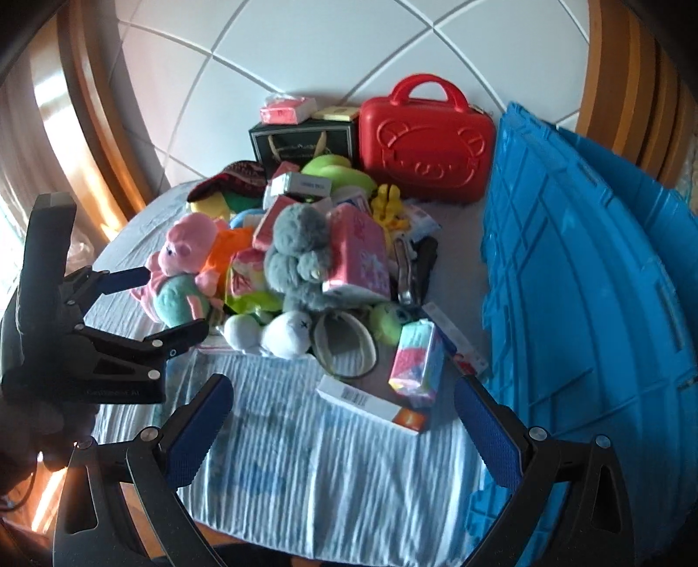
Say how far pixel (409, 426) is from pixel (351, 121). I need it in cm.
60.4 cm
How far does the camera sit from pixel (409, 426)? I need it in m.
0.281 m
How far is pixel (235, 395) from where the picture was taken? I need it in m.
0.357 m
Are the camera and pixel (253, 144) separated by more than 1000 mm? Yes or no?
no
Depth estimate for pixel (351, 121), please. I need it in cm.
52.0 cm
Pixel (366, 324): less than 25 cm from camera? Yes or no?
no
